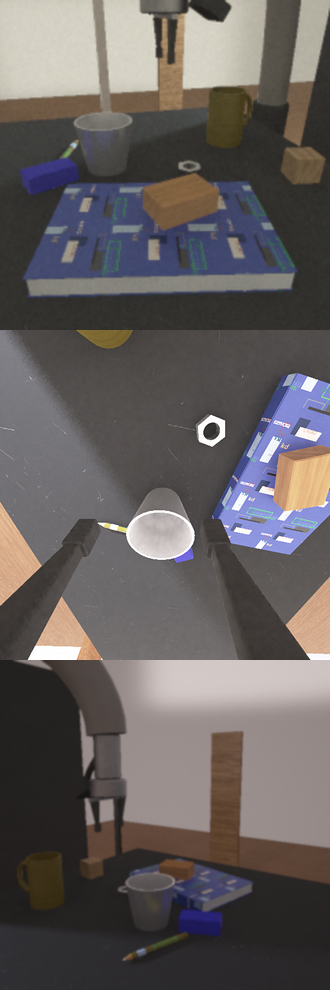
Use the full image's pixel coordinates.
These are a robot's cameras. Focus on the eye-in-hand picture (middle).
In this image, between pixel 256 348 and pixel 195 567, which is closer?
pixel 256 348

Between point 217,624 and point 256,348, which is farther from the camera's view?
point 217,624

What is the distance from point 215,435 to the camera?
0.665ft

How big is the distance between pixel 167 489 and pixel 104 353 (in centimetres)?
17.9

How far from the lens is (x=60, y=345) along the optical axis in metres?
0.167

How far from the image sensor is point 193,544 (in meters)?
0.319

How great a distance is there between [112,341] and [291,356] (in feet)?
0.616

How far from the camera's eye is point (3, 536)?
167.4 centimetres

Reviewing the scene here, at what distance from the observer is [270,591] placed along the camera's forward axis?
1.319 ft

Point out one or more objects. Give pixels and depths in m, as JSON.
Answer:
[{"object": "nut", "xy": [217, 434], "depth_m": 0.198}, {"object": "block", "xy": [302, 478], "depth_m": 0.182}, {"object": "cup", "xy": [161, 527], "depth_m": 0.262}, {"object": "book", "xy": [257, 466], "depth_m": 0.207}]

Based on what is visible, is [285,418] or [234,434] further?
[234,434]

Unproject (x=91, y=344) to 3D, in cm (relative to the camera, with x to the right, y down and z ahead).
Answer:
(-7.8, -16.0, 16.6)

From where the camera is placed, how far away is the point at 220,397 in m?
0.188

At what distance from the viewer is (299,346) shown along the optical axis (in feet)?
0.536

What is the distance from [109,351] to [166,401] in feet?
0.250

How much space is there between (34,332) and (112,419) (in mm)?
107

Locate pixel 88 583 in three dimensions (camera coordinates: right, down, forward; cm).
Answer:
(-19.7, 22.7, 40.0)

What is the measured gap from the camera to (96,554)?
0.342 meters
